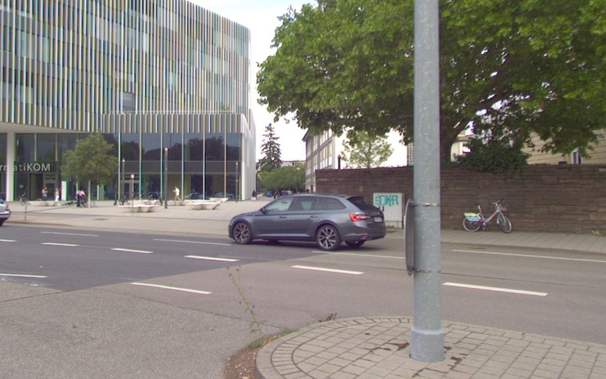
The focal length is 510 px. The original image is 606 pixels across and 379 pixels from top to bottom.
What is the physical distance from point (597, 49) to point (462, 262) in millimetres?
7343

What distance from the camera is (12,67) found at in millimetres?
48692

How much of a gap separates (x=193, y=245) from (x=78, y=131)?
153ft

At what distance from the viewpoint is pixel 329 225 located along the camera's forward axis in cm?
1342

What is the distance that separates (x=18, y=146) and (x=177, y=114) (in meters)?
20.8

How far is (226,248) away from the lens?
1429 centimetres

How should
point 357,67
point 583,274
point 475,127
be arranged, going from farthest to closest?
point 475,127
point 357,67
point 583,274

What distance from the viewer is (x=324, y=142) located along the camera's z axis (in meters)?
65.6

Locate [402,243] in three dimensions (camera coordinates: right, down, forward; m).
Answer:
(2.34, 1.26, 12.57)

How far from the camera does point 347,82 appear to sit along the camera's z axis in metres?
16.1

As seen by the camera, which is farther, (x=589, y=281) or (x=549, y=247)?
(x=549, y=247)

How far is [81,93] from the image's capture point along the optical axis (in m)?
56.0

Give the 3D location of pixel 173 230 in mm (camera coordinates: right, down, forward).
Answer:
(-5634, 1724, 21821)

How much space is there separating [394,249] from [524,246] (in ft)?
12.7

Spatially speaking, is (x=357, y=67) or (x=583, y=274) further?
(x=357, y=67)

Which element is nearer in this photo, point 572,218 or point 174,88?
point 572,218

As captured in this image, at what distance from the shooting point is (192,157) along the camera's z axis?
58.8 metres

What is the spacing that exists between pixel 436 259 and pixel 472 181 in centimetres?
832

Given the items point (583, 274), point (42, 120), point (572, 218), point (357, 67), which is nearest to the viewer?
point (583, 274)

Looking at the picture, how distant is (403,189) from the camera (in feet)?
67.7

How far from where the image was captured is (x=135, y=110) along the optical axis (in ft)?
206

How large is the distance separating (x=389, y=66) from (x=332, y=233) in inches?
237

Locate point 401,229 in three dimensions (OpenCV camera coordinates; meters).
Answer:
(2.33, 0.92, 12.56)
